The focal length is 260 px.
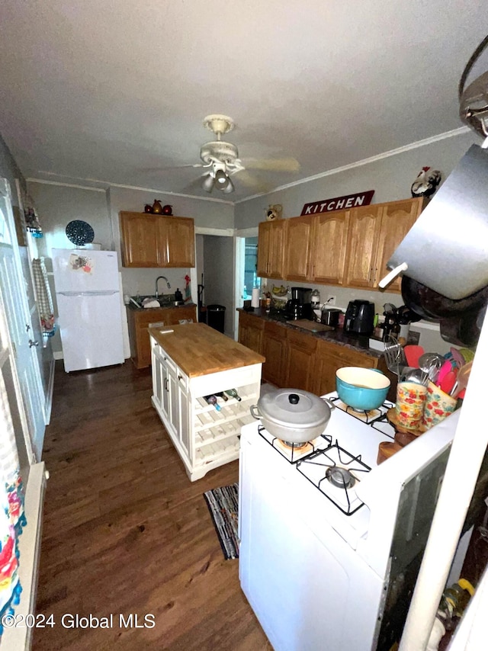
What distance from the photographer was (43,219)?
361 cm

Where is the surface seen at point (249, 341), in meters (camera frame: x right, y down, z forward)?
(0.08, 0.22, 3.67)

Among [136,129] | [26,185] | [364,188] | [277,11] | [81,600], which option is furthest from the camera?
[26,185]

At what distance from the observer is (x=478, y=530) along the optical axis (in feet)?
4.50

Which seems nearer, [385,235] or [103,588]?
[103,588]

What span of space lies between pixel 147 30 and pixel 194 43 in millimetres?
209

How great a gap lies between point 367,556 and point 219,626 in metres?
1.08

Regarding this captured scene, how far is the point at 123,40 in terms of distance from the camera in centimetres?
125

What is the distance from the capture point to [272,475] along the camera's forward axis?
0.94 m

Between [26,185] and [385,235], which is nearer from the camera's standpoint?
[385,235]

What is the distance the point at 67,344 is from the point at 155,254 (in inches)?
67.6

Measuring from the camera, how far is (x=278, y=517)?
93cm

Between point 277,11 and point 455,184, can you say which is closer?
point 455,184

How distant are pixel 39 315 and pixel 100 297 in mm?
798

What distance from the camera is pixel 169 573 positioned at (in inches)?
55.5

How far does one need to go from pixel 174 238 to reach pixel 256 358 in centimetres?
280

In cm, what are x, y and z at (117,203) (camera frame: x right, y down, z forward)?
(-180, -173, 375)

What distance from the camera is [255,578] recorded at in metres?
1.16

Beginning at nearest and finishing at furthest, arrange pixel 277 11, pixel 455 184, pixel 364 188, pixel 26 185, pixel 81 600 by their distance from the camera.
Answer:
pixel 455 184 < pixel 277 11 < pixel 81 600 < pixel 364 188 < pixel 26 185

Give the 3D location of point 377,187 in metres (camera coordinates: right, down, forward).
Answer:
(1.31, -1.35, 2.59)

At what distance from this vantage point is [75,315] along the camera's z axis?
3.52 meters

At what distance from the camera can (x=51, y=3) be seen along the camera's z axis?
106 centimetres

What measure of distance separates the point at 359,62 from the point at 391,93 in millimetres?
375
